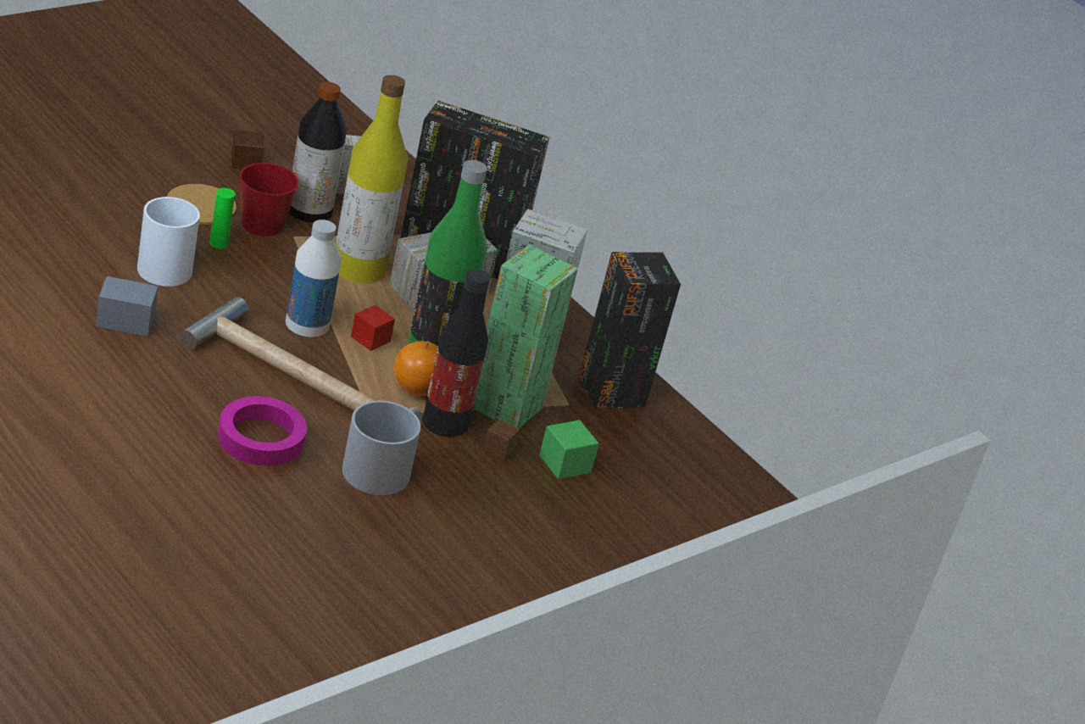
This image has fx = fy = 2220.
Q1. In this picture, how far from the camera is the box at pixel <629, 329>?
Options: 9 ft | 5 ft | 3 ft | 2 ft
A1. 9 ft

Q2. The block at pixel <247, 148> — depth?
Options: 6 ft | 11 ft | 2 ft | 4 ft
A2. 11 ft

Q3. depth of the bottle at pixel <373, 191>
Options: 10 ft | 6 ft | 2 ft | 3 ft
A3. 10 ft

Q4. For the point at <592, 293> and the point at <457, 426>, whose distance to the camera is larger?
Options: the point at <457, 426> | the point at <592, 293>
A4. the point at <592, 293>

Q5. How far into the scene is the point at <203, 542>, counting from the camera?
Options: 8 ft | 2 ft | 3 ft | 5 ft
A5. 8 ft

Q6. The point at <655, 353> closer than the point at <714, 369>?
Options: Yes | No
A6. Yes

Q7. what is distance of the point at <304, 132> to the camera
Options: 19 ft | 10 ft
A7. 10 ft

